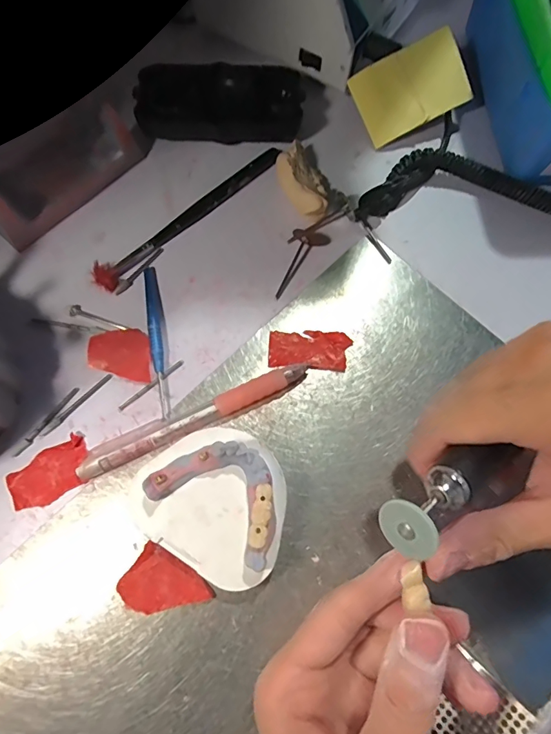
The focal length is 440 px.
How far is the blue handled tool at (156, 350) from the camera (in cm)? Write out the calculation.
Edge pixels: (149, 266), (168, 417)
Physical size across the line of sight: about 9.1 cm
Size in pixels = sqrt((168 - 149)^2 + (417 - 266)^2) = 152 px
Depth = focal length * physical size / size in pixels = 440 * 9.1 / 152 = 26.3 cm
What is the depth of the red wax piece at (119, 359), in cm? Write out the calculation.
Edge pixels: (86, 357), (150, 357)
Physical size across the line of sight: about 3.8 cm
Size in pixels = 150 - 86 = 64 px
Depth = focal length * physical size / size in pixels = 440 * 3.8 / 64 = 26.1 cm
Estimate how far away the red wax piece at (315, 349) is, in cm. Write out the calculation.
Edge pixels: (268, 340), (351, 346)
Physical size across the line of sight: about 4.9 cm
Size in pixels = sqrt((351 - 268)^2 + (346 - 340)^2) = 83 px
Depth = focal length * physical size / size in pixels = 440 * 4.9 / 83 = 26.0 cm
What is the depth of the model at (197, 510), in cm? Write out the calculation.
Edge pixels: (219, 426), (219, 589)
Physical size across the line of sight: about 8.2 cm
Size in pixels = 589 - 426 = 163 px
Depth = focal length * physical size / size in pixels = 440 * 8.2 / 163 = 22.1 cm
